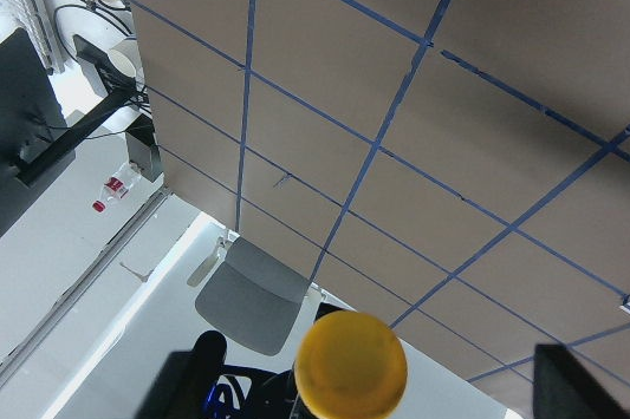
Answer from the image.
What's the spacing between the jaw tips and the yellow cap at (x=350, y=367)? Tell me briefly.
6 cm from the fingertips.

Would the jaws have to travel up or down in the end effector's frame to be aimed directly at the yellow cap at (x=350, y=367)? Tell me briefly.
It's down.

